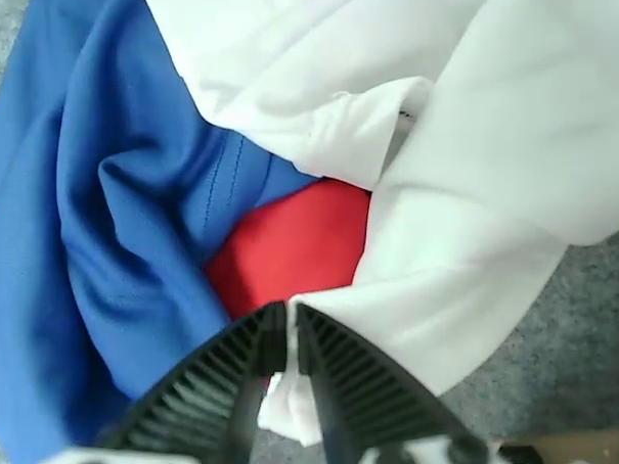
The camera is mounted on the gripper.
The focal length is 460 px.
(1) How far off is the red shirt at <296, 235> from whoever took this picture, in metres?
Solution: 0.161 m
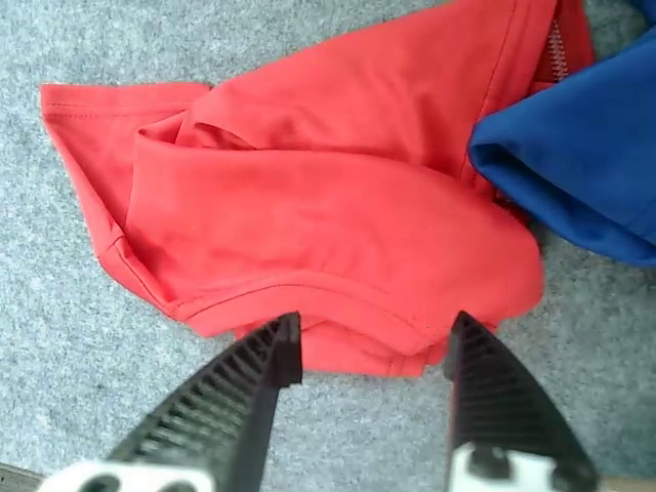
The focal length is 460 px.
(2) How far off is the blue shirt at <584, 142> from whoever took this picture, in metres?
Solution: 0.175 m
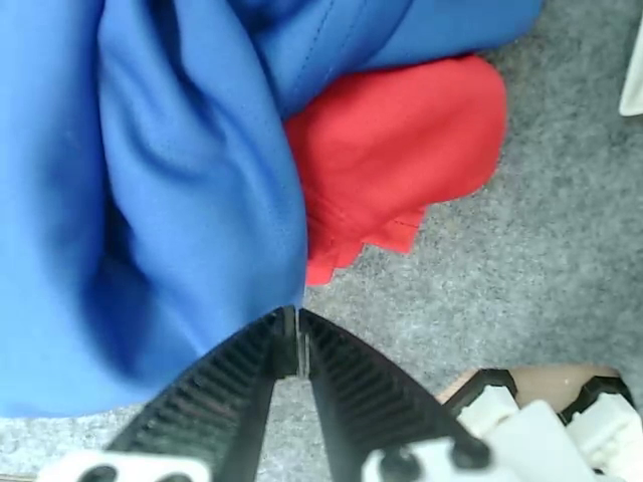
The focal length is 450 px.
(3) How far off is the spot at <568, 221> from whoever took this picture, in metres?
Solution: 0.182 m
